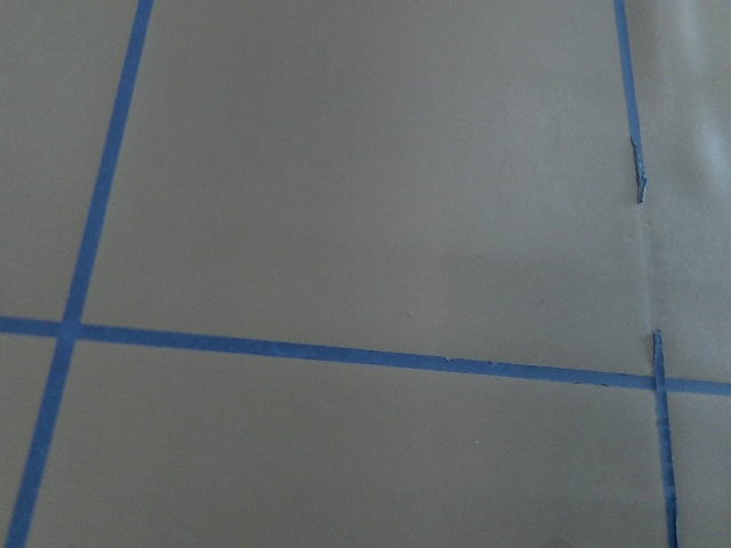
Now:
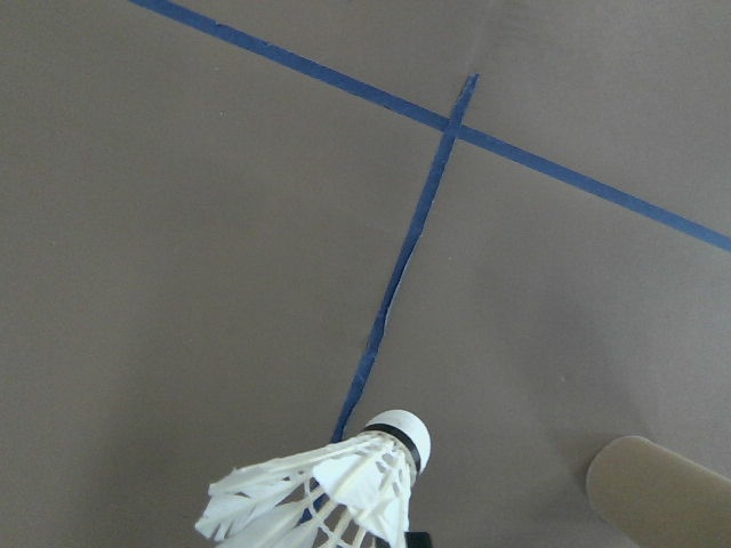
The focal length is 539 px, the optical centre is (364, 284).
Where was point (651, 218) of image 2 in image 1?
out of view
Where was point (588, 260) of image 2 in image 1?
out of view
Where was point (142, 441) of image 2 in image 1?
out of view
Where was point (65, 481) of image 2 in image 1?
out of view
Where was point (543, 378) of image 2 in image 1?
out of view
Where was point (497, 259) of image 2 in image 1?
out of view
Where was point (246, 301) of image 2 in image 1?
out of view
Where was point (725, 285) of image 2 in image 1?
out of view
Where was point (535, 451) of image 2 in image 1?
out of view
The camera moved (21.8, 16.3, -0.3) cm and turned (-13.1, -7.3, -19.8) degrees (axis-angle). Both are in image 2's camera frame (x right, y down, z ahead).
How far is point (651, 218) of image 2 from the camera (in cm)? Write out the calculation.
Same point in image 1: out of view, so can't triangulate
Depth ≈ 36.3 cm
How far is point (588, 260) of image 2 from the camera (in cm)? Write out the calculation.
Same point in image 1: out of view, so can't triangulate
Depth ≈ 36.2 cm
